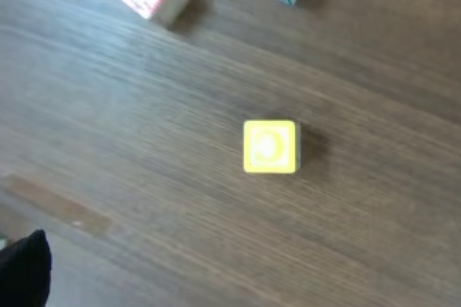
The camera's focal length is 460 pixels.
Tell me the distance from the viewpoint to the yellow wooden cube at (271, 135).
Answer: 26.5 centimeters.
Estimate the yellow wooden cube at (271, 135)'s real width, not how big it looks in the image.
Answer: 3.2 centimeters.
